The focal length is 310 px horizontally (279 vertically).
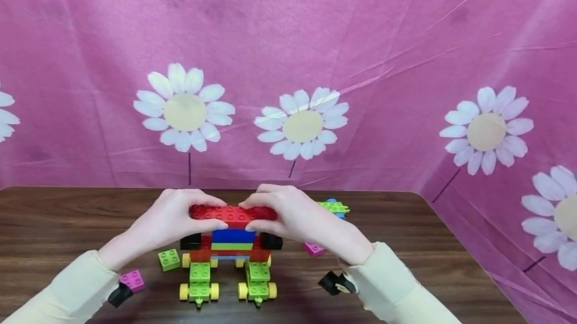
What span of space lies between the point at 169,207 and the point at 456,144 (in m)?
0.645

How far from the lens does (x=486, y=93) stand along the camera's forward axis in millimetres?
679

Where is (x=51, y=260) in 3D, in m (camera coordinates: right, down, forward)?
(-0.414, 0.193, 0.475)

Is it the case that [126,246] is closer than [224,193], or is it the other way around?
[126,246]

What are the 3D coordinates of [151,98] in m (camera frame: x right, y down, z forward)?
(-0.237, -0.124, 0.512)

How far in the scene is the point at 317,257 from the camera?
60.3 centimetres

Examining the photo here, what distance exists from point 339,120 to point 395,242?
313mm

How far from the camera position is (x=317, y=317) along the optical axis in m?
0.499

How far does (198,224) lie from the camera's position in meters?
0.387

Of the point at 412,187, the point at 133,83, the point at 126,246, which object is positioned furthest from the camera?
the point at 412,187

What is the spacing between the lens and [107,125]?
1.774 ft

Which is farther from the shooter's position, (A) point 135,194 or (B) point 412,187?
(B) point 412,187

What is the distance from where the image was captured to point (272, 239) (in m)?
0.483

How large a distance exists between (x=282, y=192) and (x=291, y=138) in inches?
10.32

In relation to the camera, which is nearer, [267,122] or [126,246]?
[126,246]

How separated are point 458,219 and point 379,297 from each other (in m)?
0.461

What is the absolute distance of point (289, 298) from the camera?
0.517 m

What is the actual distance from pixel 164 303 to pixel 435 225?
61.8cm

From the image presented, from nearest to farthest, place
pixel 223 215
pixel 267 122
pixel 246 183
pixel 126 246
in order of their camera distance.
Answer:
1. pixel 126 246
2. pixel 223 215
3. pixel 267 122
4. pixel 246 183

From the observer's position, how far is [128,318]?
1.384 ft

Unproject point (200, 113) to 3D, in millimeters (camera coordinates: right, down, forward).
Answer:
(-164, -100, 565)

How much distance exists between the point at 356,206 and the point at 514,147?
12.29 inches

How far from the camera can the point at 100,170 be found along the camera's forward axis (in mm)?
608
